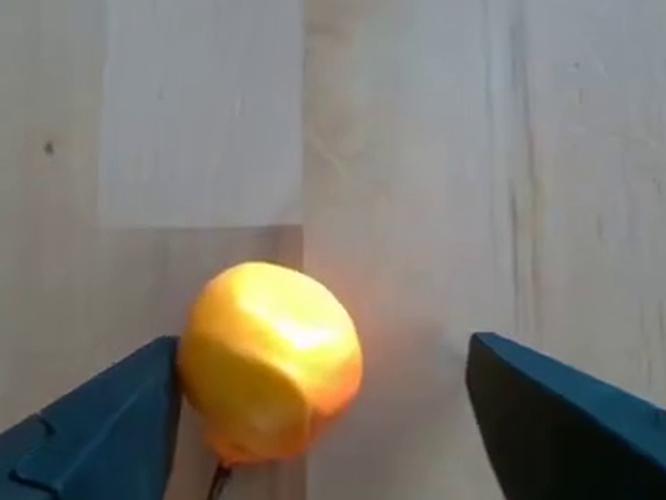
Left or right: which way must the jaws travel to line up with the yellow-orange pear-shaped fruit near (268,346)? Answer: That's left.
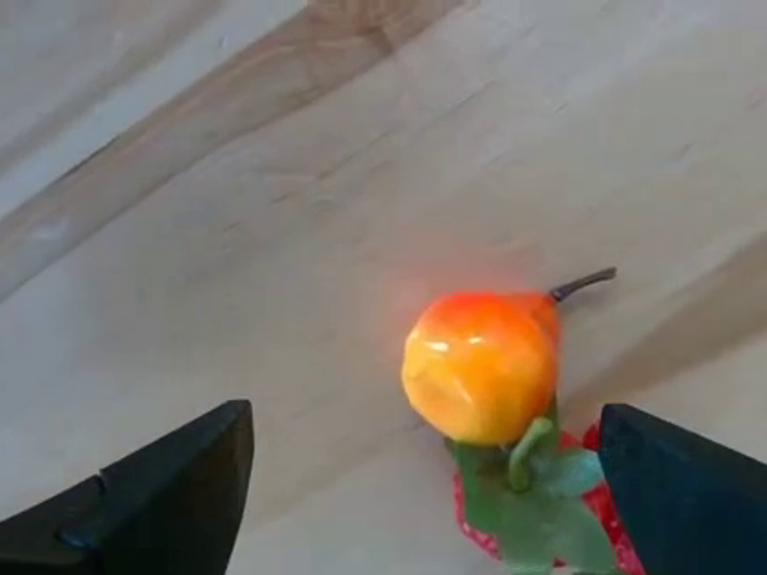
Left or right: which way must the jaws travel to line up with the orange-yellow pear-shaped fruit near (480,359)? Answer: That's right.
